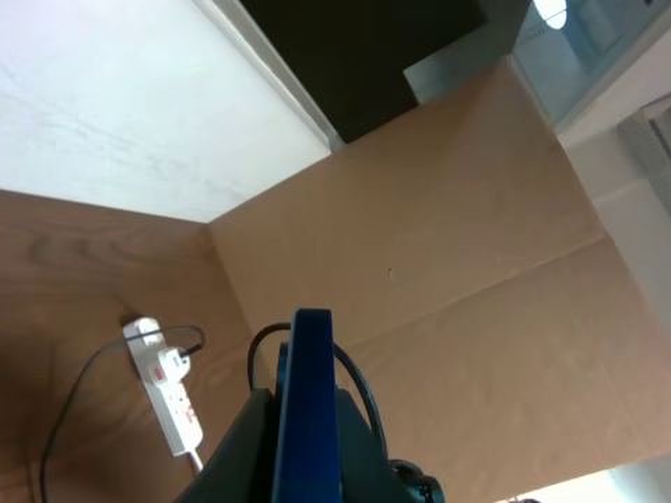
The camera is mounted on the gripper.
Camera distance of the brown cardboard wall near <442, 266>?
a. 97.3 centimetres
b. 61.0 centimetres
a
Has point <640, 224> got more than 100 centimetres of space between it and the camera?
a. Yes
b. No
a
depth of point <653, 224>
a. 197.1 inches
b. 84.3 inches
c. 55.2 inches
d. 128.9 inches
d
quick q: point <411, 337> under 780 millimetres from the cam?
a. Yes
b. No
b
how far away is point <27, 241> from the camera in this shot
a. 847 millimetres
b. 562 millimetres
b
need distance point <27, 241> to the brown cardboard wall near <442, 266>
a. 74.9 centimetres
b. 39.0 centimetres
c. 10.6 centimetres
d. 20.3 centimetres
a
